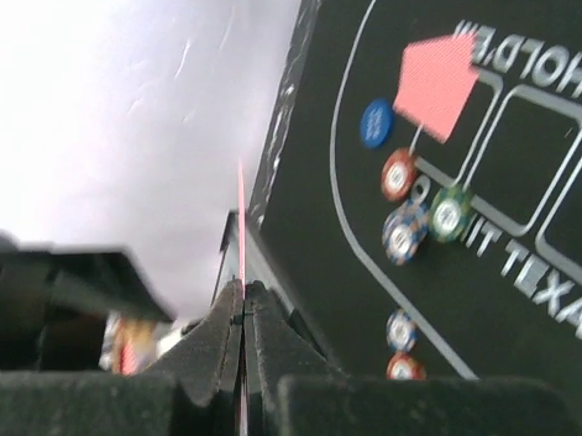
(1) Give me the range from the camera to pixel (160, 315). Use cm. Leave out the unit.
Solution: 30.0
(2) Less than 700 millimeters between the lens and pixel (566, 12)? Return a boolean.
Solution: true
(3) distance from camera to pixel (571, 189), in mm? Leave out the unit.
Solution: 341
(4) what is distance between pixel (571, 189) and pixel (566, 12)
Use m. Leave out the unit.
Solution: 0.122
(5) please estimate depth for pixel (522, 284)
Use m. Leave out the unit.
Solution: 0.372
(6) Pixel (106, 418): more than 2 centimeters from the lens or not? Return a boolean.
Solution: true
